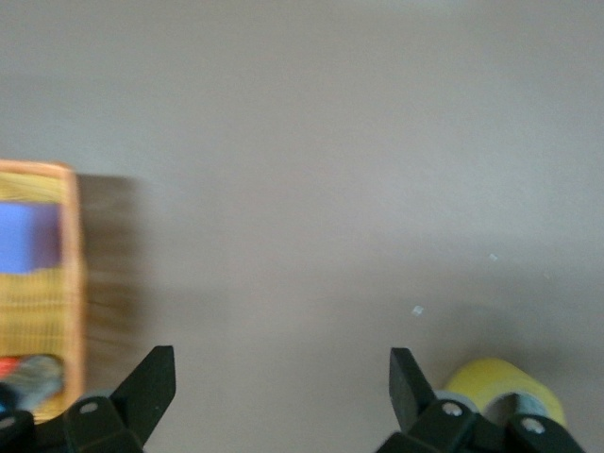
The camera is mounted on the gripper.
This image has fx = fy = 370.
Sideways distance, fingertips to the basket seen at (41, 301)? Tell me briefly.
It comes to 26.1 cm left.

Teleop check — nudging the hand 30 cm forward, would it still be short of the basket seen at (41, 301)? Yes or no?
no

